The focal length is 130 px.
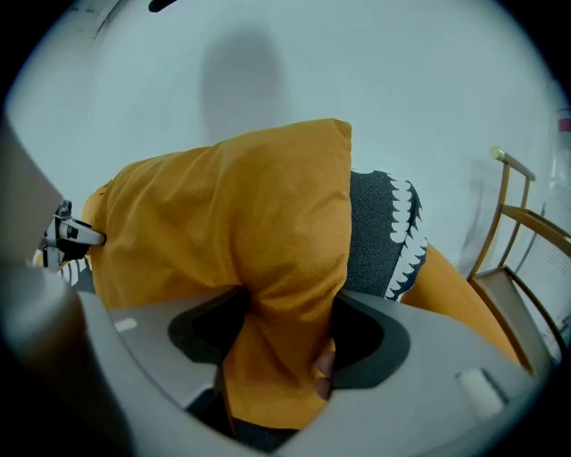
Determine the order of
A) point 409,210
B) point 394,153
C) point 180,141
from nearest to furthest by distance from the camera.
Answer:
point 409,210, point 394,153, point 180,141

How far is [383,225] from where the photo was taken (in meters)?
0.198

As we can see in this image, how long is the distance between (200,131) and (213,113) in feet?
0.182

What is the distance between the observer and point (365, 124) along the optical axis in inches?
7.93

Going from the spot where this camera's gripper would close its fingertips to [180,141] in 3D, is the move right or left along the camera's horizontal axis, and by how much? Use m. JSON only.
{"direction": "left", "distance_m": 0.278}

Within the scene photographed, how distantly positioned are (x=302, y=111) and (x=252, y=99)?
0.362 feet

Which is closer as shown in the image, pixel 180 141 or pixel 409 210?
pixel 409 210

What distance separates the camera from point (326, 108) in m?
0.203

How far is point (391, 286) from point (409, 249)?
74 millimetres

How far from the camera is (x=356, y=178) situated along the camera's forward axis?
209 mm

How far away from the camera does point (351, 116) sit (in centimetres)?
20.1

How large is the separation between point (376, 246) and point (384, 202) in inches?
2.99

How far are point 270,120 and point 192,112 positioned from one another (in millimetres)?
218

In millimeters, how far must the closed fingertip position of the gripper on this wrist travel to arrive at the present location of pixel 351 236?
157

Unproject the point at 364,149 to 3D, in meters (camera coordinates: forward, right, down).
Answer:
(0.221, 0.151, -0.143)

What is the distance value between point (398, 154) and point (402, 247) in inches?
7.20

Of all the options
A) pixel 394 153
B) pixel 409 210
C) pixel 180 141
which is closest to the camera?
pixel 409 210

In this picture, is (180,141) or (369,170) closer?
(369,170)

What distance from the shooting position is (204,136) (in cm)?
26.3

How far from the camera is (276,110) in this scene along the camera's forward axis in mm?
220

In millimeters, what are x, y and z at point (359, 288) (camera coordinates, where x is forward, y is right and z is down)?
(210, 131, 117)

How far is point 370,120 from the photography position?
0.195m

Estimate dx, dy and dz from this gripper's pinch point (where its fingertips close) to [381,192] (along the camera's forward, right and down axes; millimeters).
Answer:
(90, 166, -105)

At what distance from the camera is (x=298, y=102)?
207mm

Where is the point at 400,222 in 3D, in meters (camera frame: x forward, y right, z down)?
(0.190, 0.193, -0.001)
